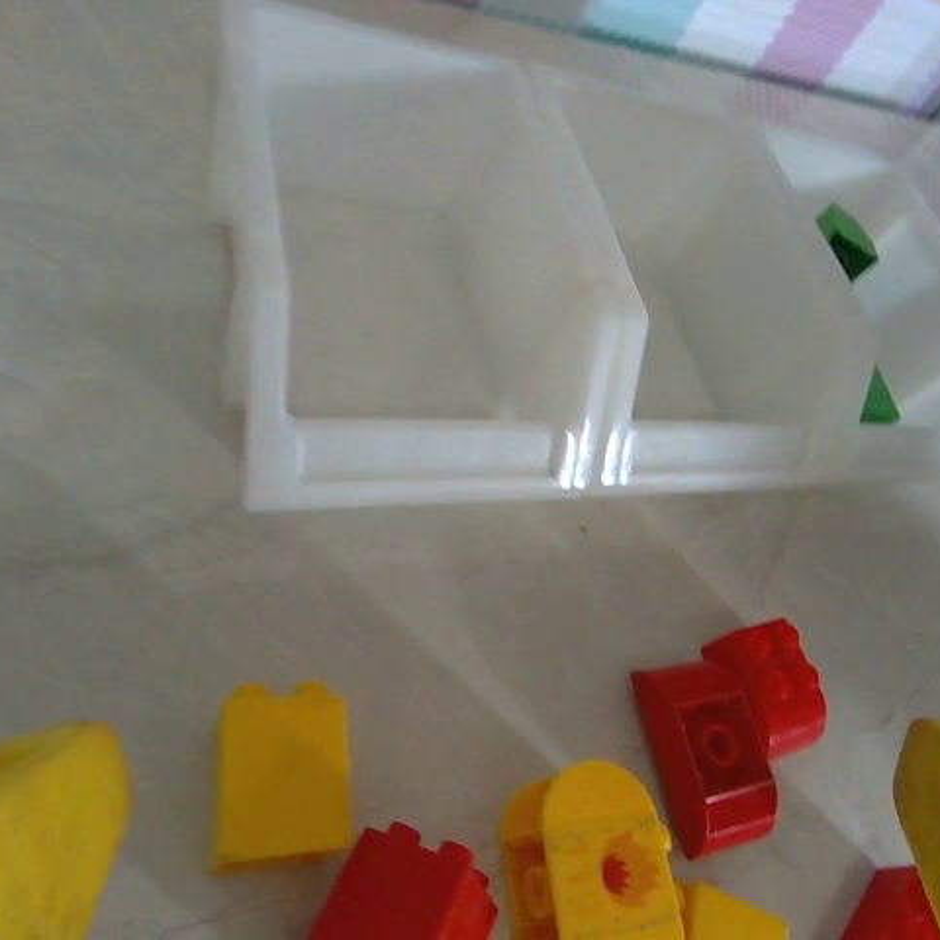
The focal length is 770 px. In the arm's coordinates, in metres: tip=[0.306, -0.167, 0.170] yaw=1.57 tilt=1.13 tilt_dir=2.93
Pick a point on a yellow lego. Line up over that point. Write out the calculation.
Yellow lego: at (282, 788)
Spot straight below the gripper: (283, 908)
Error right in the picture ≈ -0.010 m
Error up in the picture ≈ 0.023 m
Picture right, in the arm's axes = (cos(yaw), sin(yaw)) = (cos(1.57), sin(1.57)) = (0.001, 1.000)
Picture up, in the arm's axes = (-sin(yaw), cos(yaw)) = (-1.000, 0.001)
Move = error right * picture right + error up * picture up = -0.010 * (0.001, 1.000) + 0.023 * (-1.000, 0.001) = (-0.023, -0.010) m
New position = tip + move = (0.306, -0.167) + (-0.023, -0.010) = (0.283, -0.177) m
Distance to move = sqrt((-0.023)^2 + (-0.010)^2) = 0.025 m
Lined up already (within 0.02 m)? 0.025 >= 0.02, so no
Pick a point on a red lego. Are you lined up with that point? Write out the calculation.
Red lego: at (400, 890)
Spot straight below the gripper: (283, 908)
Error right in the picture ≈ 0.022 m
Error up in the picture ≈ 0.001 m
Picture right, in the arm's axes = (cos(yaw), sin(yaw)) = (cos(1.57), sin(1.57)) = (0.001, 1.000)
Picture up, in the arm's axes = (-sin(yaw), cos(yaw)) = (-1.000, 0.001)
Move = error right * picture right + error up * picture up = 0.022 * (0.001, 1.000) + 0.001 * (-1.000, 0.001) = (-0.001, 0.022) m
New position = tip + move = (0.306, -0.167) + (-0.001, 0.022) = (0.305, -0.145) m
Distance to move = sqrt((-0.001)^2 + 0.022^2) = 0.022 m
Lined up (within 0.02 m)? 0.022 >= 0.02, so no
